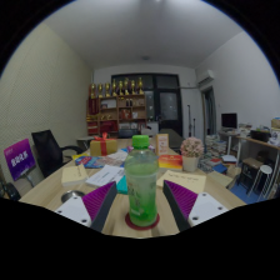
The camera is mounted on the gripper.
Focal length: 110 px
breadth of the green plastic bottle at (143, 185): 0.045m
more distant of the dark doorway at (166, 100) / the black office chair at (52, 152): the dark doorway
